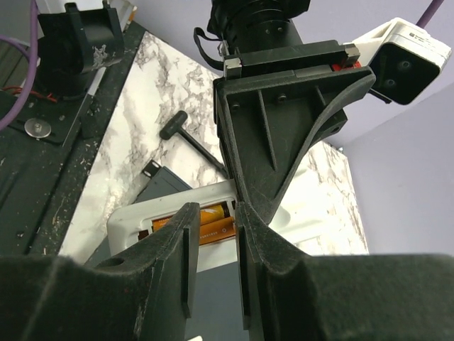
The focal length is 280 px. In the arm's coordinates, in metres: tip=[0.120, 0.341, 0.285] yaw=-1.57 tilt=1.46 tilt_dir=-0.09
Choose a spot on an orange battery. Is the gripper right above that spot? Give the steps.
Orange battery: pixel (220, 230)
Spot straight below the gripper: (202, 217)
Gap right in the picture ~ 0.009 m
Gap up in the picture ~ -0.006 m
Picture right, in the arm's axes = (cos(yaw), sin(yaw)) = (cos(-1.57), sin(-1.57)) = (0.001, -1.000)
Picture up, in the arm's axes = (-sin(yaw), cos(yaw)) = (1.000, 0.001)
Move = gap right * picture right + gap up * picture up = 0.009 * (0.001, -1.000) + (-0.006) * (1.000, 0.001) = (-0.006, -0.009) m
Target = tip + move = (0.120, 0.341) + (-0.006, -0.009) = (0.114, 0.332) m
Length of the move = sqrt((-0.006)**2 + (-0.009)**2) = 0.011 m
Lined up (within 0.02 m)? 0.011 < 0.02, so yes
